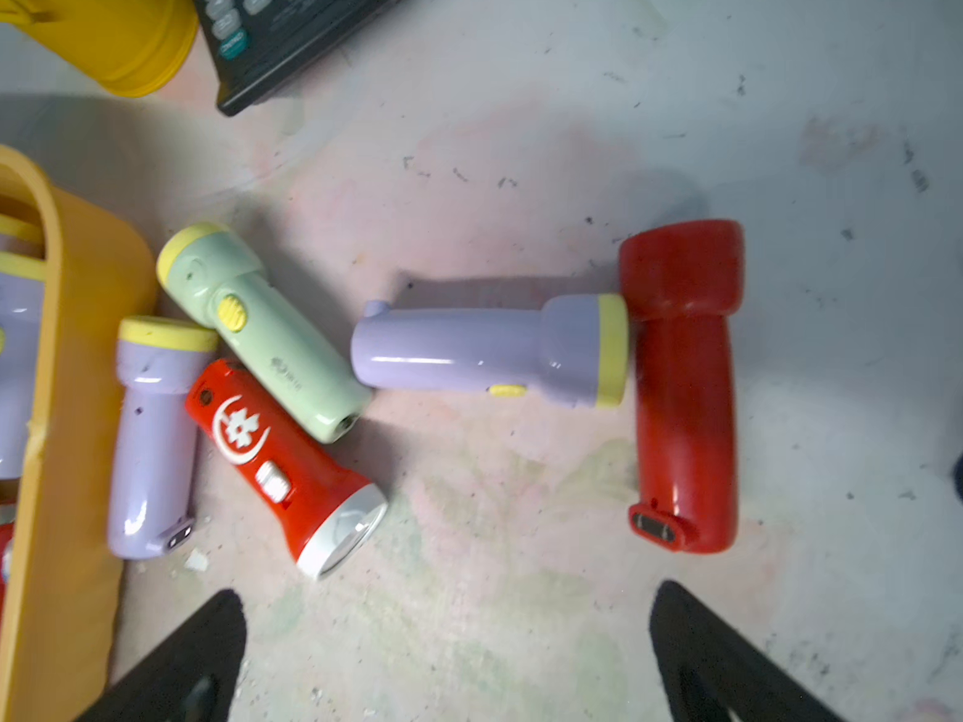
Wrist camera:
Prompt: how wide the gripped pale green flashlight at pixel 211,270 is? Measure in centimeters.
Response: 4 centimeters wide.

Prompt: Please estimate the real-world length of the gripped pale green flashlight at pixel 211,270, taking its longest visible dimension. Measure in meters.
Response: Roughly 0.12 meters at its longest.

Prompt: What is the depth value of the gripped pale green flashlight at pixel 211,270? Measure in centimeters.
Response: 20 centimeters from the camera.

